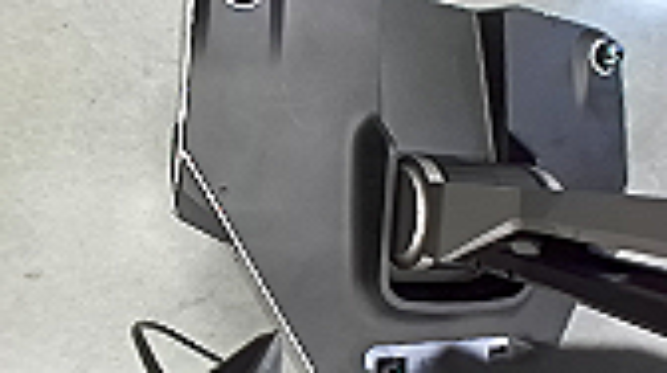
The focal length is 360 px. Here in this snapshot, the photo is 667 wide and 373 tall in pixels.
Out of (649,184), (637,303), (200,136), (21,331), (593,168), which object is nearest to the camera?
(637,303)

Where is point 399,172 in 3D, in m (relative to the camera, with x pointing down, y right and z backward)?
(-0.016, 0.073, -0.400)

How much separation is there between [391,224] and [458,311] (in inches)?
5.50

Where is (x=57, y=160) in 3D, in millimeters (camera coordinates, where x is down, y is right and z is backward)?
(-46, -484, -632)

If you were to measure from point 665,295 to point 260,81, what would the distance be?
39.6cm

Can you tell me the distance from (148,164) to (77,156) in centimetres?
11.7

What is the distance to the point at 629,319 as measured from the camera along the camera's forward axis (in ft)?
0.767

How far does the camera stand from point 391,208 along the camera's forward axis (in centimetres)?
40.0

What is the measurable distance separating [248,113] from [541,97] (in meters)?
0.423

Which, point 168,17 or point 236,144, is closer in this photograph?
point 236,144

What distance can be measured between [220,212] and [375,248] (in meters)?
0.177

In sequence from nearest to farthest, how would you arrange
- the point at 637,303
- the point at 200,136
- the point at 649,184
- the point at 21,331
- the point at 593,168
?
the point at 637,303 < the point at 200,136 < the point at 593,168 < the point at 21,331 < the point at 649,184

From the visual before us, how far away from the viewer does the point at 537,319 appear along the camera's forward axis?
1.647 ft

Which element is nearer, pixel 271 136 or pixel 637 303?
pixel 637 303

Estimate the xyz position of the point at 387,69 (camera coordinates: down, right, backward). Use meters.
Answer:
(-0.162, 0.074, -0.496)

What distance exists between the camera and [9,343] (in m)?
0.631

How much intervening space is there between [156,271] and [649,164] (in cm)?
128.1

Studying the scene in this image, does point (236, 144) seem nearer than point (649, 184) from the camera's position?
Yes

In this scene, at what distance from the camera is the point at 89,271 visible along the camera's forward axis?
0.657 metres

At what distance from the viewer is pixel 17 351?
636mm

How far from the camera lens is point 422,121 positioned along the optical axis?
500 millimetres

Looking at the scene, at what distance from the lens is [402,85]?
499 millimetres

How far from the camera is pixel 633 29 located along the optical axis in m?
0.959
